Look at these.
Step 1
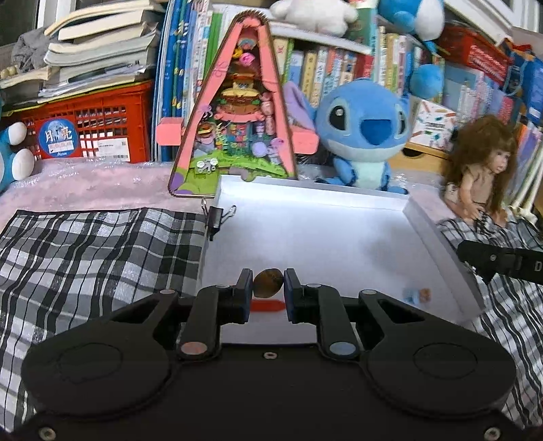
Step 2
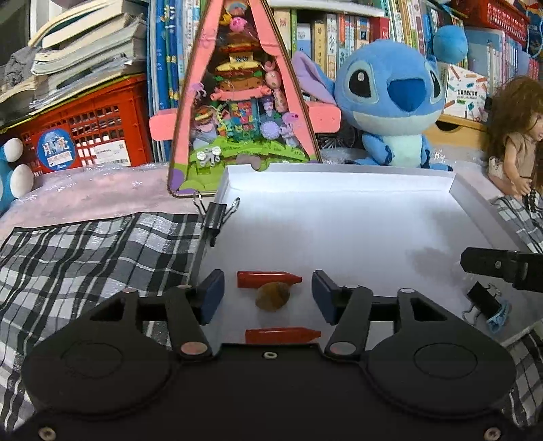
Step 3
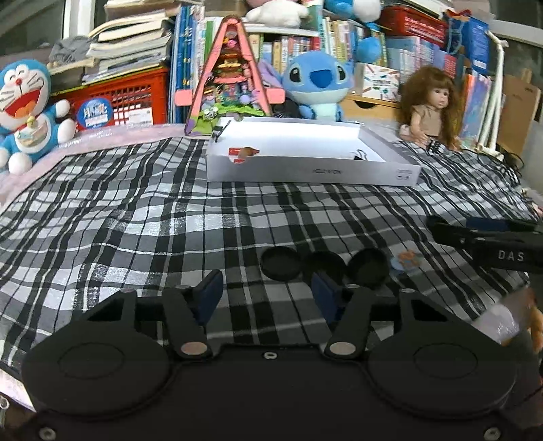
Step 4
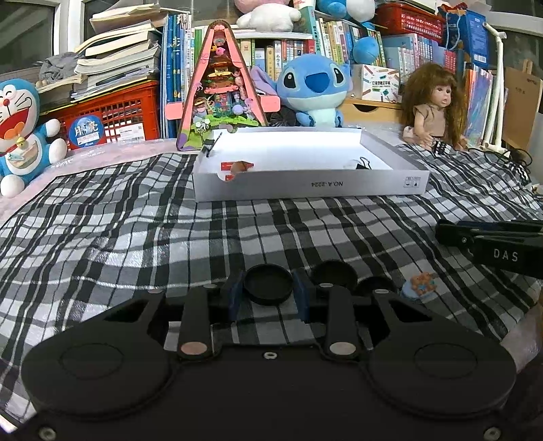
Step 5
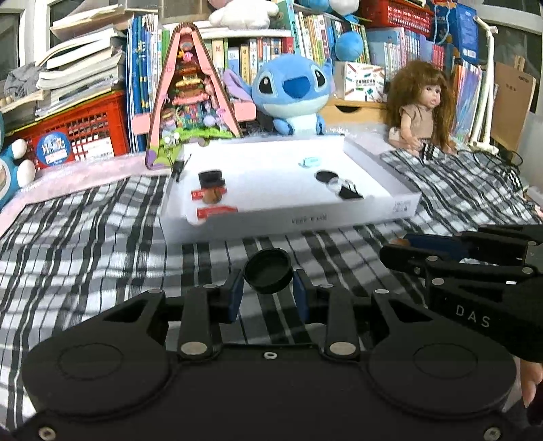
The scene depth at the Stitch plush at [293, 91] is 39.8 centimetres.
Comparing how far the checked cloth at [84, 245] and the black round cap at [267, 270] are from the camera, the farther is the checked cloth.
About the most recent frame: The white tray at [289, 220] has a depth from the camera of 25.1 centimetres.
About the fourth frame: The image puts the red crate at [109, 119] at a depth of 46.7 centimetres.
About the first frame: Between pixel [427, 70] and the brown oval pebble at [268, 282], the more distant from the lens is pixel [427, 70].
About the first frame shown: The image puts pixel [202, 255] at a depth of 21.5 centimetres.
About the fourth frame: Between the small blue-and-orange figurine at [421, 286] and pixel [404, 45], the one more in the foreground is the small blue-and-orange figurine at [421, 286].
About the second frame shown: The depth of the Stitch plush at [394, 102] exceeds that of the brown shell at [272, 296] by 7.2 centimetres.
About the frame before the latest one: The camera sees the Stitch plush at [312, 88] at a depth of 43.5 centimetres.
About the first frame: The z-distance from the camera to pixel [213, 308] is 8.0 centimetres.
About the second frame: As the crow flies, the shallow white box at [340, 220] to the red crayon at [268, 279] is 10.0 centimetres.
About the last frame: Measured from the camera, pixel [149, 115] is 39.9 centimetres away.
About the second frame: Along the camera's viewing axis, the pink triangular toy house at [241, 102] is 25.0 centimetres out.
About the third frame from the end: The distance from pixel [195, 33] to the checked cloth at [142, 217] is 46.4 centimetres.
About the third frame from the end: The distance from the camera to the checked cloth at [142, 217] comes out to 23.5 centimetres.
